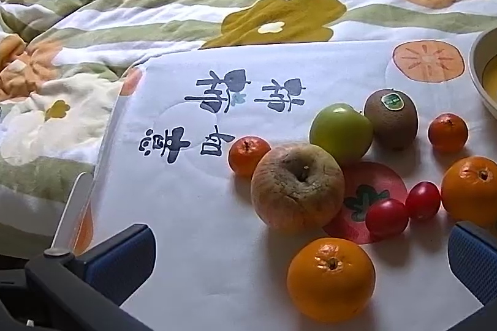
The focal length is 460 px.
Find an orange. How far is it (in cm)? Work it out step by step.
Location: (331, 279)
Edges: (286, 280), (375, 280)
Size in pixels = 375 - 286 = 89 px
Physical size ≈ 6.0 cm
Depth = focal length · physical size / size in pixels = 460 · 6.0 / 89 = 31.0 cm
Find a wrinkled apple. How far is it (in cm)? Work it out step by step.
Location: (298, 188)
Edges: (250, 192), (344, 185)
Size in pixels = √((344 - 250)² + (192 - 185)²) = 94 px
Physical size ≈ 6.9 cm
Depth = focal length · physical size / size in pixels = 460 · 6.9 / 94 = 33.8 cm
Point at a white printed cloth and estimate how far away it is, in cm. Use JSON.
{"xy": [200, 238], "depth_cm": 36.5}
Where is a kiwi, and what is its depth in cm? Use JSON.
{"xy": [391, 119], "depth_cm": 39.8}
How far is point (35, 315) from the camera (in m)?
0.087
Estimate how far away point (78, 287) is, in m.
0.081
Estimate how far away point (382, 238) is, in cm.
35.1
